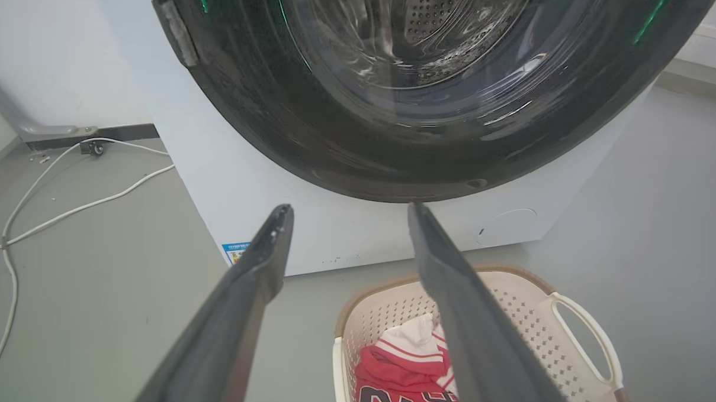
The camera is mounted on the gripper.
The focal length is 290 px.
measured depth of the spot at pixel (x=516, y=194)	0.478 m
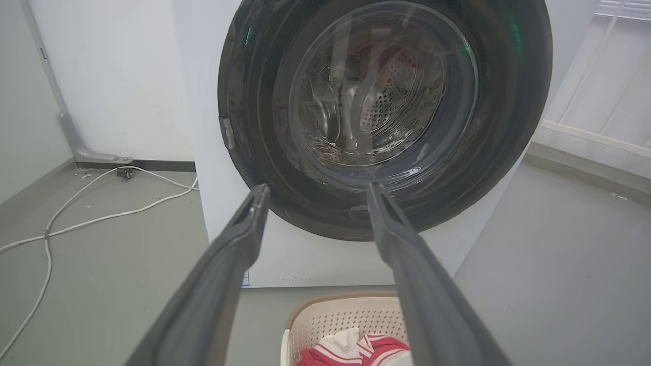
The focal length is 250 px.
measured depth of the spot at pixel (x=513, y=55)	0.356 m
